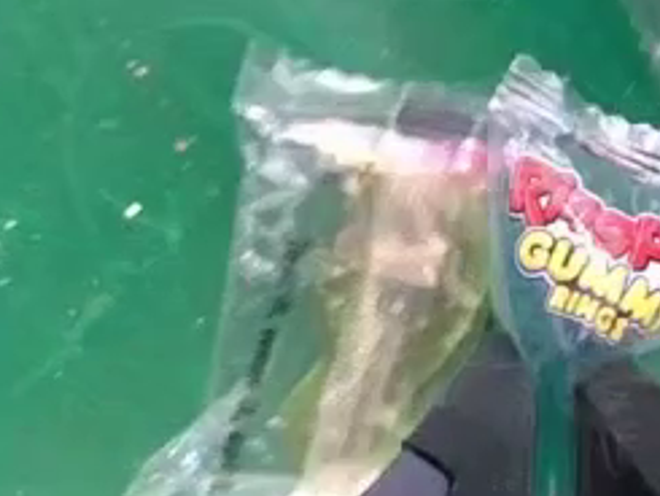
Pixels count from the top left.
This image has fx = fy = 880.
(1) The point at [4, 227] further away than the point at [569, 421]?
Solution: yes
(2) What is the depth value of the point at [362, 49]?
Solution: 114 mm
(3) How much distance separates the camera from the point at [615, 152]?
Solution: 100 mm
